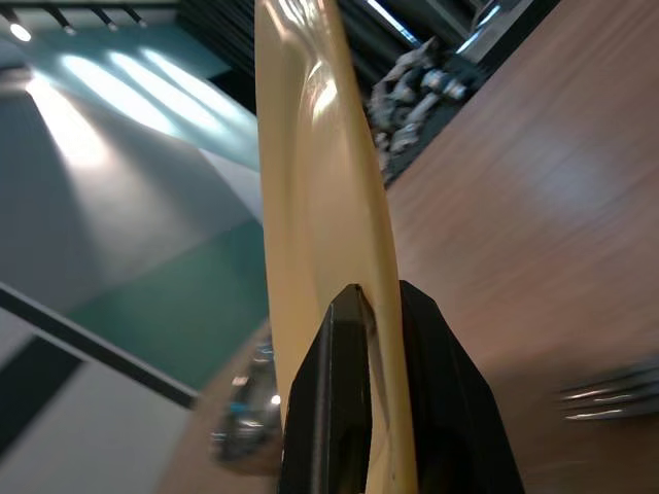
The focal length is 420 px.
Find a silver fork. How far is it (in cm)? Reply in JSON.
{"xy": [610, 395], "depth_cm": 17.5}
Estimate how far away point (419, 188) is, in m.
0.552
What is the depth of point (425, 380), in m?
0.070
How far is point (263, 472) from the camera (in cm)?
37.0
